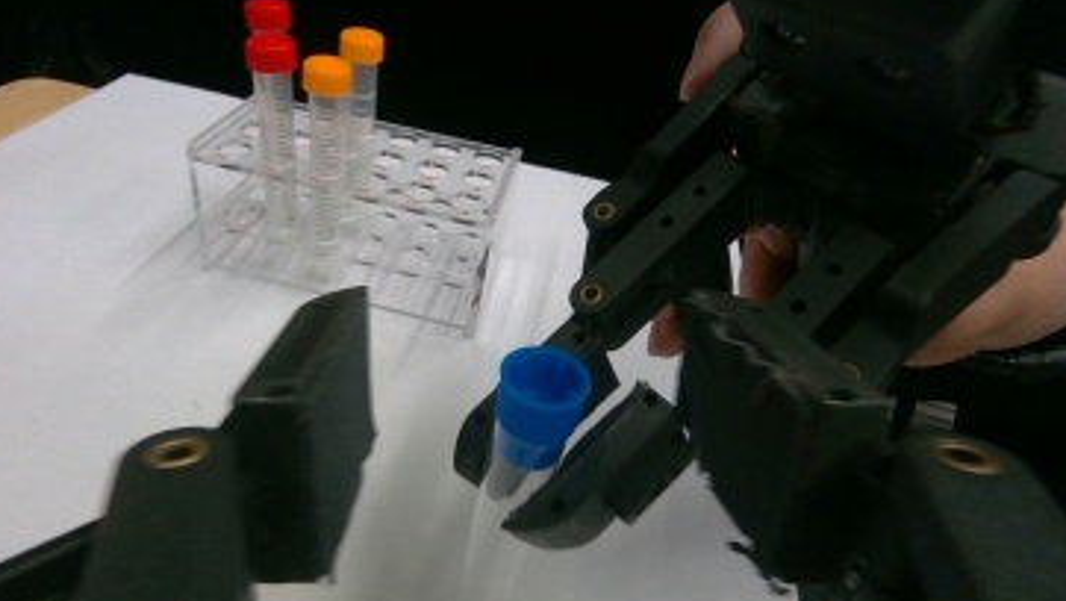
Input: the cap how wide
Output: 1.5 centimetres
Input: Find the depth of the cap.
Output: 11.3 centimetres
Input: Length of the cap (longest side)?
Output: 2.3 centimetres
